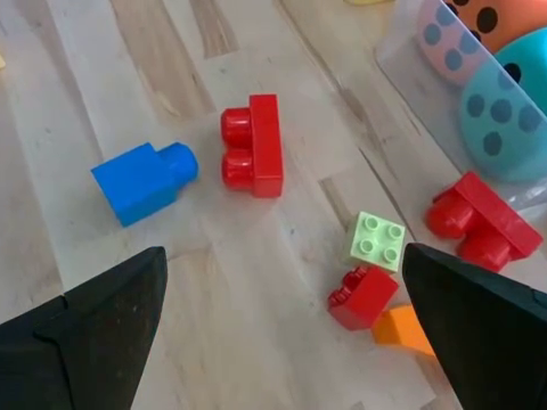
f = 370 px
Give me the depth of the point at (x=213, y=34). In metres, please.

0.302 m

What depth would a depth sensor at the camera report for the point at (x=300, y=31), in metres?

0.319 m

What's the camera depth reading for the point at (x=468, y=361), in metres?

0.082 m

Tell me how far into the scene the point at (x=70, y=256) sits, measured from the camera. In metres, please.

0.220 m

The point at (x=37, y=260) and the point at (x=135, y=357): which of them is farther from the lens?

The point at (x=37, y=260)

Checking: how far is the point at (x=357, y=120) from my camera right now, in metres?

0.294 m

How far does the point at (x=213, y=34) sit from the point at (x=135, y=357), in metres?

0.280 m

